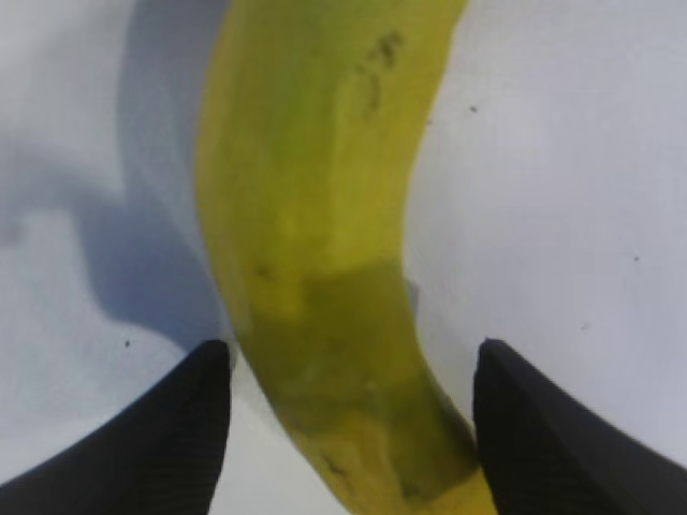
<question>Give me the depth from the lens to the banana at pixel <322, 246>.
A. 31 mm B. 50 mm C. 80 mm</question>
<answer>C.</answer>
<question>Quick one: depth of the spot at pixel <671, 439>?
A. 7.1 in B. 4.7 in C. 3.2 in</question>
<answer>A.</answer>
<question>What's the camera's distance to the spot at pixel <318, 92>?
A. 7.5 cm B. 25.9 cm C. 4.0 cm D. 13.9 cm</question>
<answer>A.</answer>
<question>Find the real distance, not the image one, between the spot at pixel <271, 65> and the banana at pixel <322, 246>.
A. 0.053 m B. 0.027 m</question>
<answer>B.</answer>
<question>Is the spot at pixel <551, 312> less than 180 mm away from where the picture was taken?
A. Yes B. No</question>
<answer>A.</answer>
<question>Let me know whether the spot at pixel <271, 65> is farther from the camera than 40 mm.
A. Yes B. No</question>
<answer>A.</answer>
